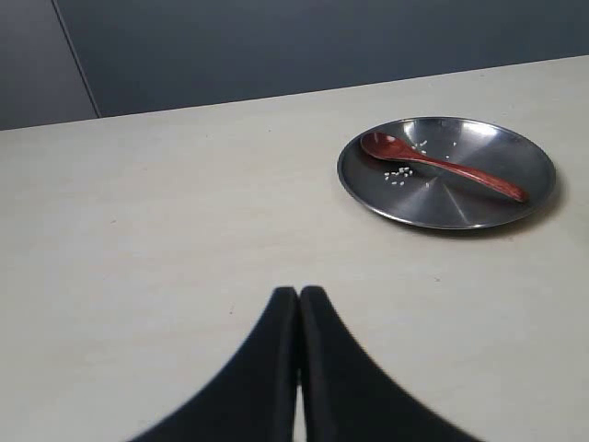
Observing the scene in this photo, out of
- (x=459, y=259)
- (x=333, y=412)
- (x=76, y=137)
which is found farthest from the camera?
(x=76, y=137)

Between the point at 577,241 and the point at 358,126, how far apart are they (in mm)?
279

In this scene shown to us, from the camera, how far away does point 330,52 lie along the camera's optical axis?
3.127 ft

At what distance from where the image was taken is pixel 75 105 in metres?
0.955

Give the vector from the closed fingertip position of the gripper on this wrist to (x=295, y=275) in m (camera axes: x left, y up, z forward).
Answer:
(-0.001, -0.029, 0.249)

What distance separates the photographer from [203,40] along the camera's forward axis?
916 mm

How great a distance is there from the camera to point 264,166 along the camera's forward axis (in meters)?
0.513

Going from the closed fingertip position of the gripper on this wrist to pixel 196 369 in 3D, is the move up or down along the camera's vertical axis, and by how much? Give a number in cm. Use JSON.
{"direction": "down", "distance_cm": 8.2}

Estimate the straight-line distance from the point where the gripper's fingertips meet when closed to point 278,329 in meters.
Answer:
0.028

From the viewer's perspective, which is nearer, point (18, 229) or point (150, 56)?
point (18, 229)

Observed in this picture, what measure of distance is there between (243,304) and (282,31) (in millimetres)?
708

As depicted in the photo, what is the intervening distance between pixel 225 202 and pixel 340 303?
0.585ft

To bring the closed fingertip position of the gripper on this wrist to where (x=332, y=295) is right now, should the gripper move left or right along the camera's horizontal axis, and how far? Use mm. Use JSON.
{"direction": "right", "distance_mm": 29}

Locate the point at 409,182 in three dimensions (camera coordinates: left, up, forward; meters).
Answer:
(-0.117, 0.018, 0.455)

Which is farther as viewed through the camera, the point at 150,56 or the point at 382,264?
the point at 150,56

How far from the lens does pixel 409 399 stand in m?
0.069

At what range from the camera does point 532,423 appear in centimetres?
25.9

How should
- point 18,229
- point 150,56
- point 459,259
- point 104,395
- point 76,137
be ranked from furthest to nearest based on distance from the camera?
1. point 150,56
2. point 76,137
3. point 18,229
4. point 459,259
5. point 104,395

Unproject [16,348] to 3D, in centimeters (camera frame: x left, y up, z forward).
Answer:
(20.3, -10.8, 33.5)

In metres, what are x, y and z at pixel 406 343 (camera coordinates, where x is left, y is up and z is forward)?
(-0.077, -0.097, 0.308)

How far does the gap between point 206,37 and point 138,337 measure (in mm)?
721

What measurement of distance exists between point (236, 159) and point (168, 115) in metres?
0.181

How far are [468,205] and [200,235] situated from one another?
0.249m

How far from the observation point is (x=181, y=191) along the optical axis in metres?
0.488

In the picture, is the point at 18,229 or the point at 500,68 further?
the point at 500,68

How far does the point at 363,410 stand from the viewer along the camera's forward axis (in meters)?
0.065

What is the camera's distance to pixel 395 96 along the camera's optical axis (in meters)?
0.636
